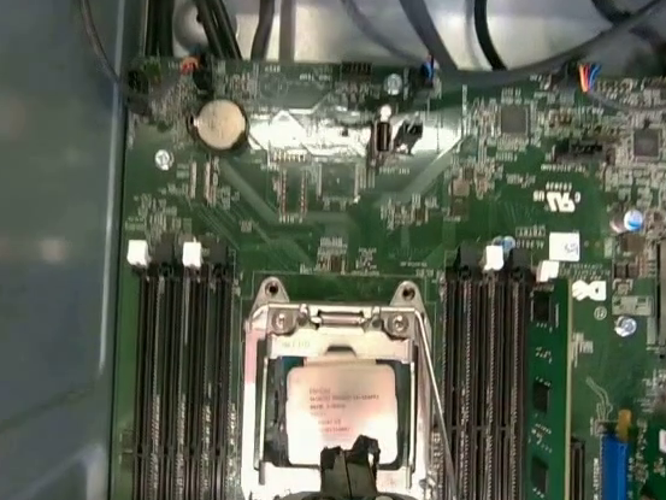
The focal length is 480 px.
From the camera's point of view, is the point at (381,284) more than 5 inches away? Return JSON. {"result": true}
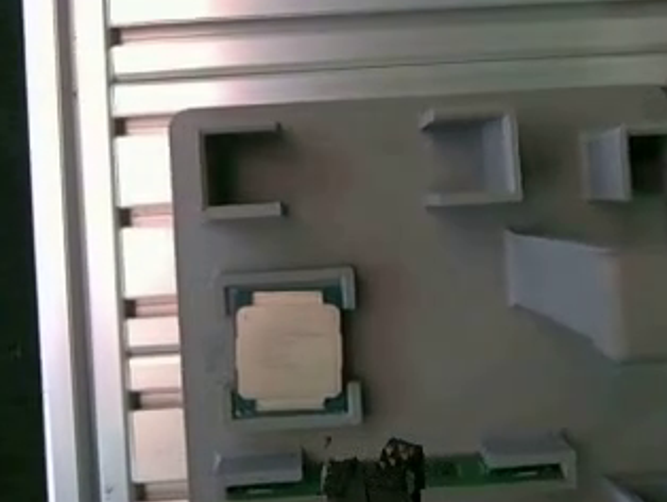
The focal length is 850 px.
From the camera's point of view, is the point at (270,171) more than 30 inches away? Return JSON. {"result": false}
